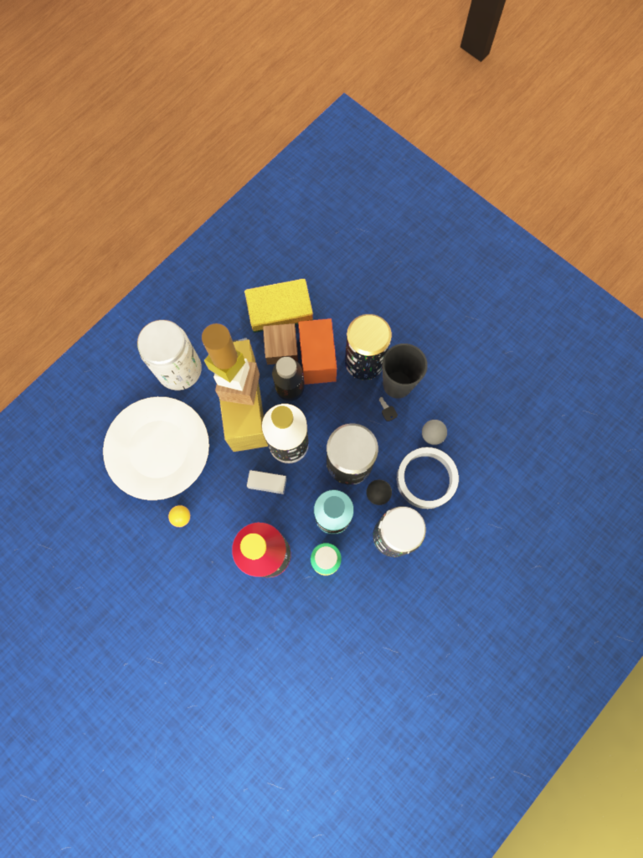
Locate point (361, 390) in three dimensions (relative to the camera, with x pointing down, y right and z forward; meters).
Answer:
(-0.064, 0.066, 1.029)

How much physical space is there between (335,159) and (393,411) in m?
0.488

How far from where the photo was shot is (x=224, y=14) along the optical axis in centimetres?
204.5

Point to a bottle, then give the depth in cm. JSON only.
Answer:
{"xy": [333, 511], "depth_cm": 86.3}

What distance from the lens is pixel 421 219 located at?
3.628ft

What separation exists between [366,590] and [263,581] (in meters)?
0.158

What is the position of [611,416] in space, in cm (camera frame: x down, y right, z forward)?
(-2.0, 47.4, 101.6)

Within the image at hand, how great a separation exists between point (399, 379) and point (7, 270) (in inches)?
53.95

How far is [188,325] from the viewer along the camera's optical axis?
3.473ft

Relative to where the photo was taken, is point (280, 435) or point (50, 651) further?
point (50, 651)

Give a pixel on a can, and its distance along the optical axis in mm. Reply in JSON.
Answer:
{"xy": [367, 346], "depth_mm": 918}

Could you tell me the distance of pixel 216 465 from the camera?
100.0 cm

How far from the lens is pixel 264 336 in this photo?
3.338 feet

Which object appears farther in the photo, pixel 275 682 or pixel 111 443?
pixel 111 443

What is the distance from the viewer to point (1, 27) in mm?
2037

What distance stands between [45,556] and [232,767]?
0.422 meters

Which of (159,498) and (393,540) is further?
(159,498)

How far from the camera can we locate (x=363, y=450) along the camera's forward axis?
2.926ft

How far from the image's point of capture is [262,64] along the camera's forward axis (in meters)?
1.996
